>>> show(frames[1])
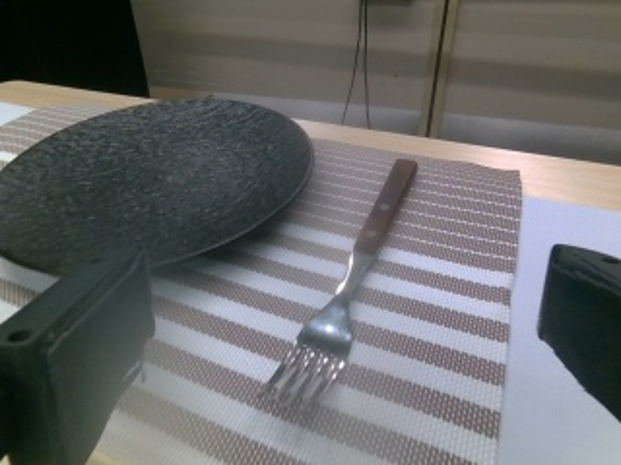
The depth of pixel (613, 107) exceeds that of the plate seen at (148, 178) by eighty-nine centimetres.
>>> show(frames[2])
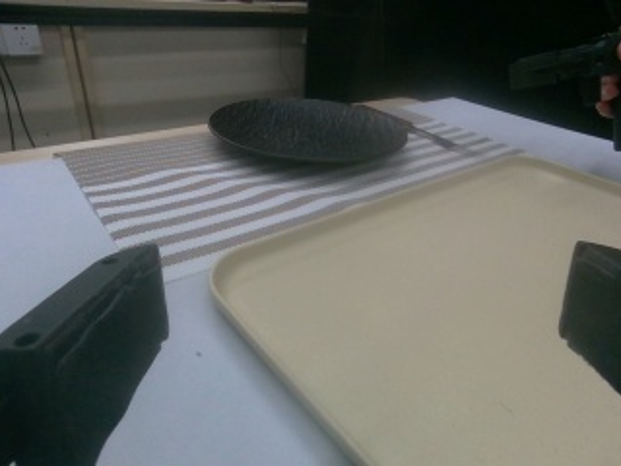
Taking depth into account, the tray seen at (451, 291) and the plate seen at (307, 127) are thirty centimetres apart.
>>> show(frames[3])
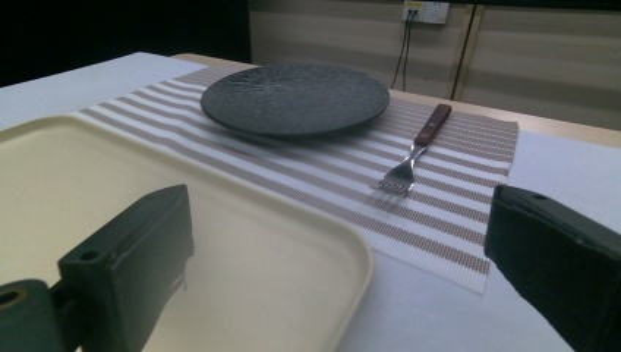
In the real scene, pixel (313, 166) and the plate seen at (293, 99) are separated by thirteen centimetres, point to point.
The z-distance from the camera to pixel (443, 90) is one hundred thirty-nine centimetres.
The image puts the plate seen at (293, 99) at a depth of thirty-eight centimetres.
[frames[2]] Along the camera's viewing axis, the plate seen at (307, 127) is forty-eight centimetres out.
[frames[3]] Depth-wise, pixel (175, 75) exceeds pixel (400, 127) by fifteen centimetres.
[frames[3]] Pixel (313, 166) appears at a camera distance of twenty-seven centimetres.
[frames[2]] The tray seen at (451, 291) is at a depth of twenty-five centimetres.
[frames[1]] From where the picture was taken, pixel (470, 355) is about eighteen centimetres away.
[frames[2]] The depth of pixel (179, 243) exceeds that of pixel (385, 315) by five centimetres.
